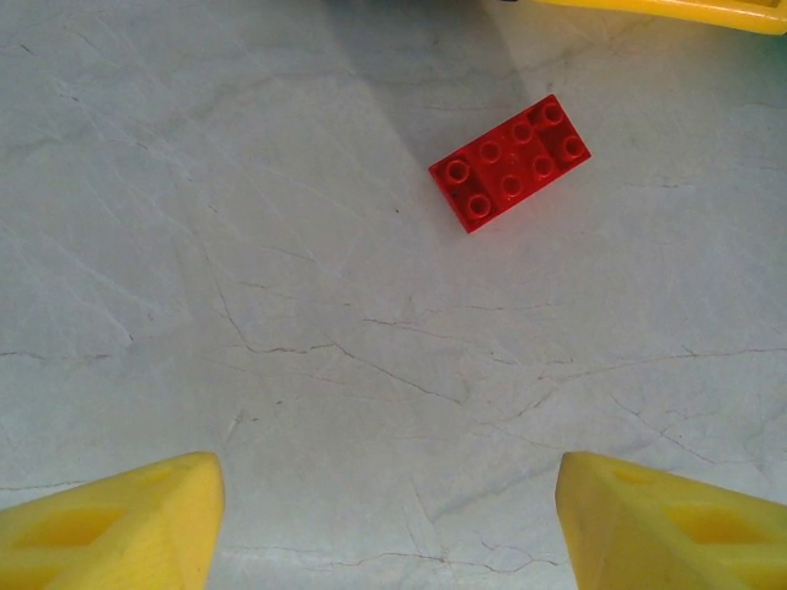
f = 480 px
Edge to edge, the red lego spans 0.031 metres.
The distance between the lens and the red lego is 0.197 metres.
